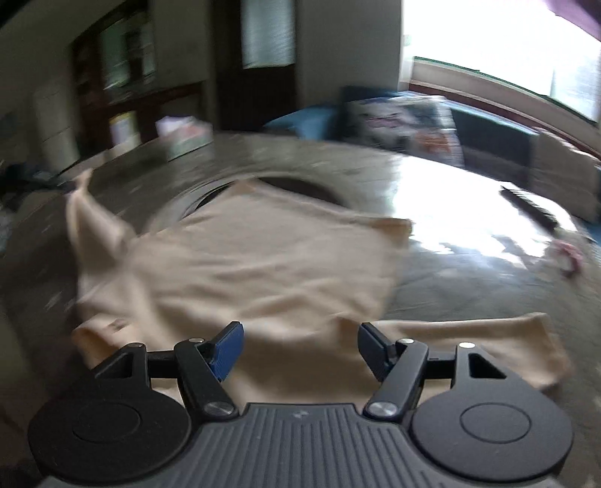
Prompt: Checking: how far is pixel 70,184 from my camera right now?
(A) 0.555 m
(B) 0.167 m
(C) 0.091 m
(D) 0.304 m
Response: D

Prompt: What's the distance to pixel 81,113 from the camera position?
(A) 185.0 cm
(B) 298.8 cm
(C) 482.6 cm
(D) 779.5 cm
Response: B

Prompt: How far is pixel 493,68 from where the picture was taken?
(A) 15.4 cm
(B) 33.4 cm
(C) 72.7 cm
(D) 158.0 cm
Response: D

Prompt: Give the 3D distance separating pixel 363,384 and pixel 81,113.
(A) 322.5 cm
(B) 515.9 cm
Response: B

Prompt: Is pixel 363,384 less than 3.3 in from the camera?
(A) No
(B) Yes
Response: A

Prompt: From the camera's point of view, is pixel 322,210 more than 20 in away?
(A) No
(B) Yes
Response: A

